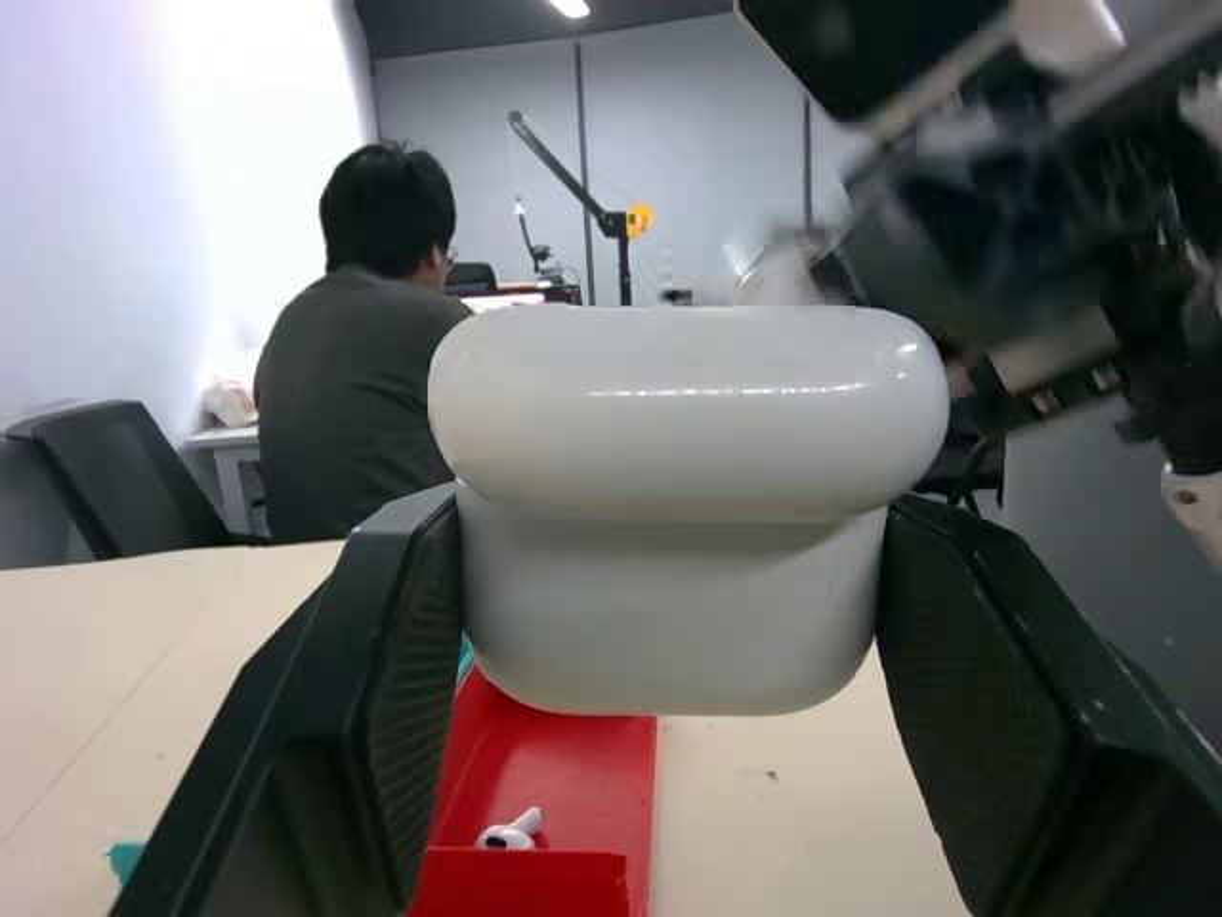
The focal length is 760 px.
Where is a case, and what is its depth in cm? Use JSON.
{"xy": [669, 505], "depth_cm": 7.7}
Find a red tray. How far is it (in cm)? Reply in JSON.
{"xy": [575, 765], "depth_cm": 34.2}
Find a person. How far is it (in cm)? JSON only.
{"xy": [363, 383], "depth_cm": 89.8}
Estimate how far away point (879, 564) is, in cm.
8.8
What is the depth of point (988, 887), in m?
0.067
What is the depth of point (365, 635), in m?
0.065
